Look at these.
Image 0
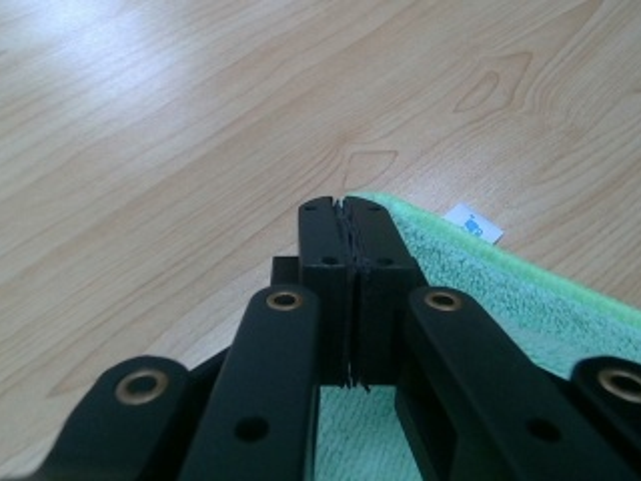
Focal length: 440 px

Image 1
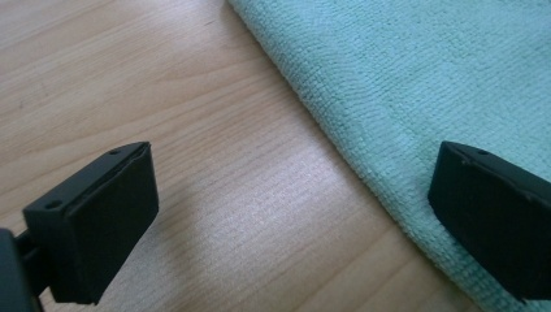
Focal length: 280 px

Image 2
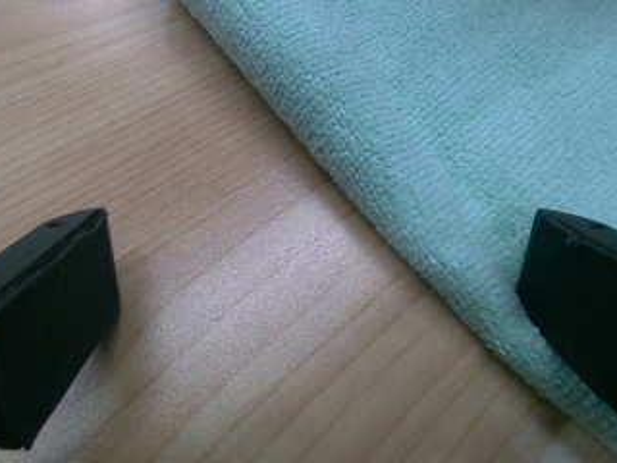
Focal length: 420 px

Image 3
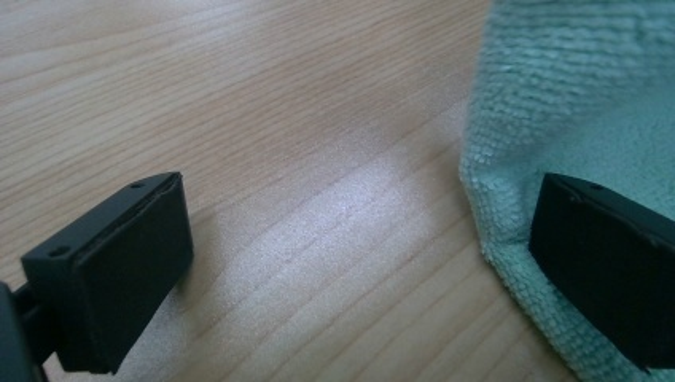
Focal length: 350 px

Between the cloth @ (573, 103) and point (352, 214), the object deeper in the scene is point (352, 214).
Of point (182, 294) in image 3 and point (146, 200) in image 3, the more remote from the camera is point (182, 294) in image 3.
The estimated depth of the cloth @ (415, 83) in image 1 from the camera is 4 inches.
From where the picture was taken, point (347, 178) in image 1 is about 4 inches away.
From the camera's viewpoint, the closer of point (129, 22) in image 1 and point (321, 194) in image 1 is point (321, 194) in image 1.
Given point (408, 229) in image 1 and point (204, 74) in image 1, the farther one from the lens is point (204, 74) in image 1.
